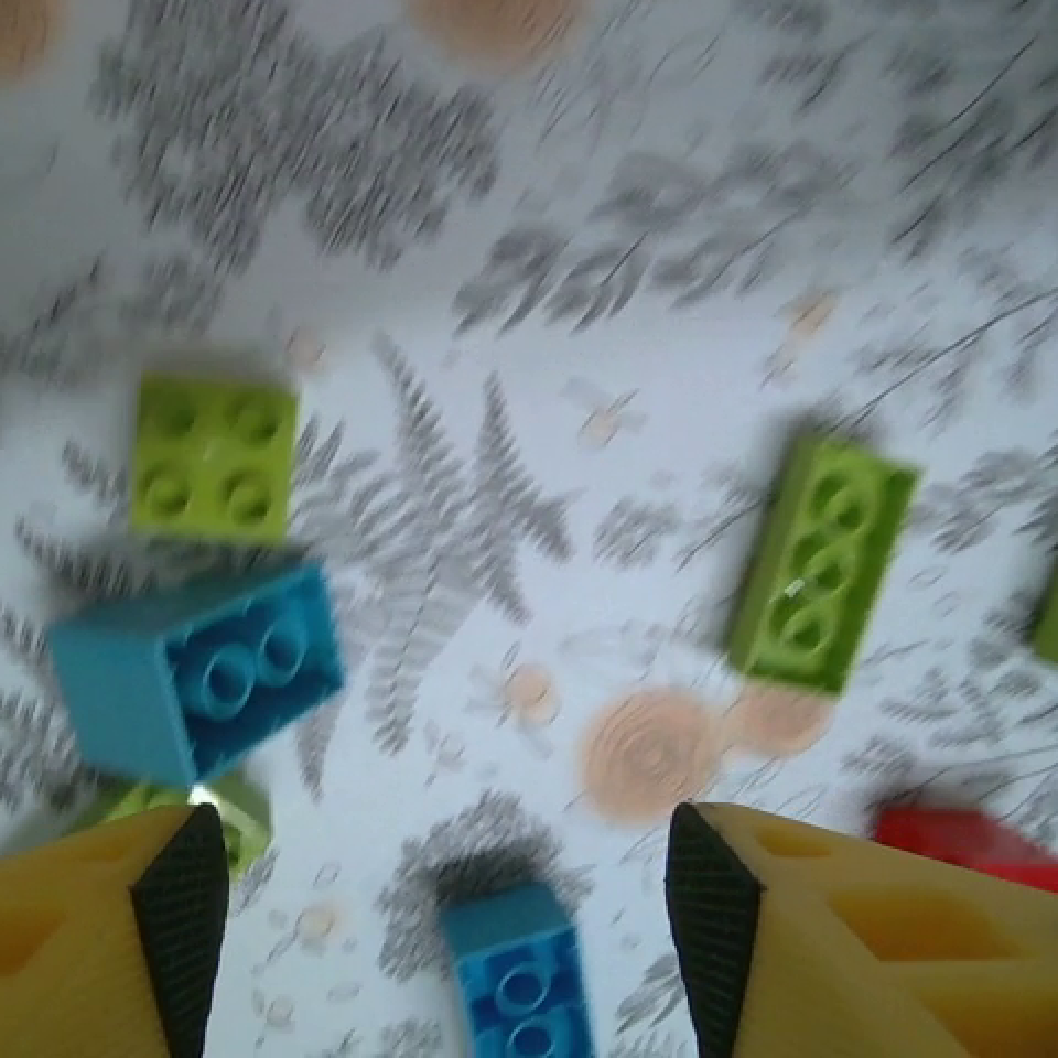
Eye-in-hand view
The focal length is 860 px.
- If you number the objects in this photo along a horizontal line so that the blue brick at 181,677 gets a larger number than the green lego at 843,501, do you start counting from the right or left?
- Right.
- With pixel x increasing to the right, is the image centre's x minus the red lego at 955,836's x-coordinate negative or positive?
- Negative.
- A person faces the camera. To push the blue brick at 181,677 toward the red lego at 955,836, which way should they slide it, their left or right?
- Left.
